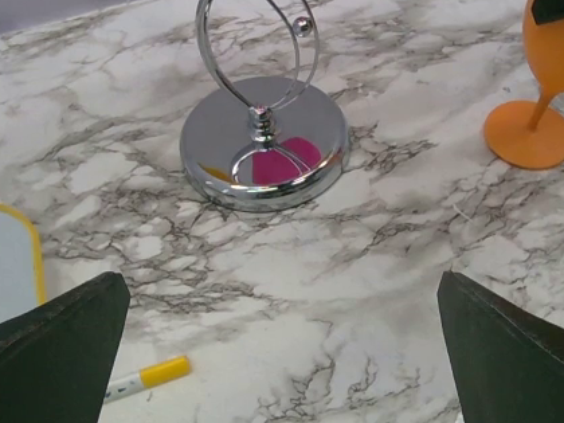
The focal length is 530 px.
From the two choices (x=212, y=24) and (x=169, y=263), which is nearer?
(x=169, y=263)

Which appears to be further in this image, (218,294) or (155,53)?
(155,53)

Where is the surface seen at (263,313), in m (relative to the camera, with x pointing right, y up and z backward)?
(-0.013, -0.072, -0.371)

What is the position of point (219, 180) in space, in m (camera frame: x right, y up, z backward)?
(-0.050, 0.025, -0.424)

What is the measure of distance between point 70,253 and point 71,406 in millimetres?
322

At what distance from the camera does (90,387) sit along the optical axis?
0.413 feet

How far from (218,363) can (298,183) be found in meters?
0.152

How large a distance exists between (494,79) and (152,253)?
1.175ft

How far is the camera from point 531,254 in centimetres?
38.3

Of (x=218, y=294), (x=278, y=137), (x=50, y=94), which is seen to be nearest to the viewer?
(x=218, y=294)

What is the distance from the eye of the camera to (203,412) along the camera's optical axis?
1.091 ft

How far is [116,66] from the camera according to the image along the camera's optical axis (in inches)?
21.86

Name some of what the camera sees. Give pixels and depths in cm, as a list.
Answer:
- yellow-capped marker (148,376): 34.1 cm

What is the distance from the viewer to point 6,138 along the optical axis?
50.0 cm

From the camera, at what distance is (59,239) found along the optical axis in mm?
424

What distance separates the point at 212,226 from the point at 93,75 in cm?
24.1

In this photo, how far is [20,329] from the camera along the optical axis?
102mm

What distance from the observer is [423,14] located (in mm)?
576
